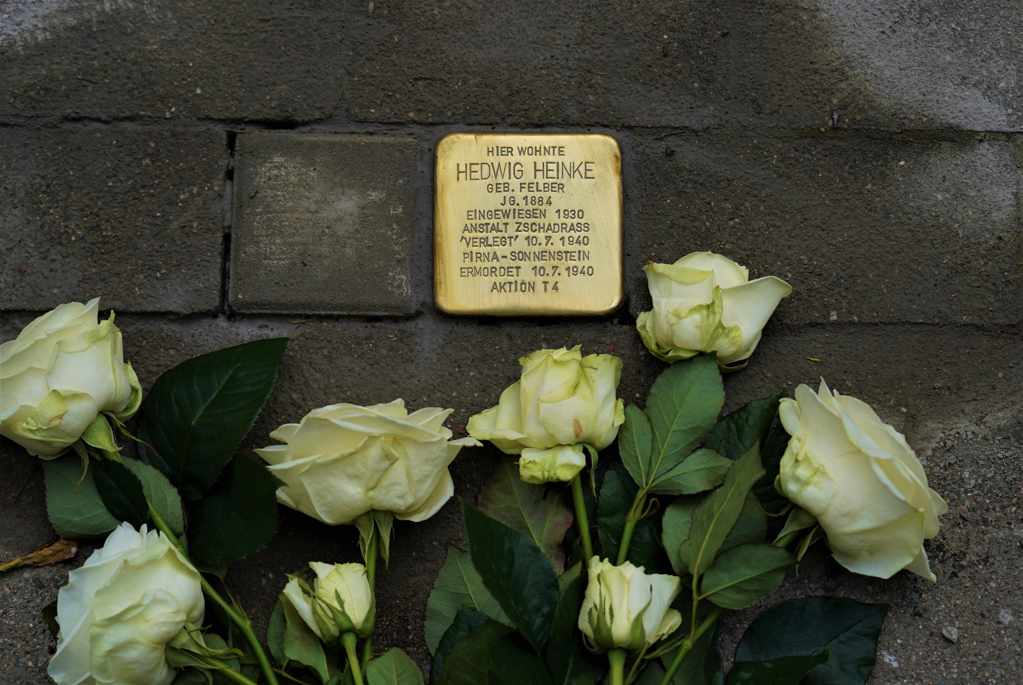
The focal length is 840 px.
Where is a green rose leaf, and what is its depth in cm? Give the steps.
Position in the image: (206, 411)
Opposite edges: (159, 468), (275, 337)
Size in pixels = √((275 - 159)² + (468 - 337)²) = 175 px
Real size ≈ 8.5 cm
Depth = focal length × real size / size in pixels = 840 × 8.5 / 175 = 40.8 cm
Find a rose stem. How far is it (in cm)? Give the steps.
Position in the image: (371, 588)
Opposite edges: (364, 667), (374, 519)
Size in pixels = √((374 - 364)² + (667 - 519)²) = 148 px
Real size ≈ 6.9 cm
Depth = focal length × real size / size in pixels = 840 × 6.9 / 148 = 39.2 cm
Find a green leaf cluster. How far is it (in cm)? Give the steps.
Position in the image: (181, 460)
Opposite edges: (64, 536), (285, 343)
Size in pixels = √((285 - 64)² + (536 - 343)²) = 293 px
Real size ≈ 14.1 cm
Depth = focal length × real size / size in pixels = 840 × 14.1 / 293 = 40.4 cm
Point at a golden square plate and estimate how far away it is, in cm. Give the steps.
Position in the image: (528, 225)
Opposite edges: (434, 225), (620, 225)
Size in pixels = 620 - 434 = 186 px
Real size ≈ 10.1 cm
Depth = focal length × real size / size in pixels = 840 × 10.1 / 186 = 45.6 cm
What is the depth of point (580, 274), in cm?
45.6
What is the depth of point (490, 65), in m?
0.478
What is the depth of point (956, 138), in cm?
48.0
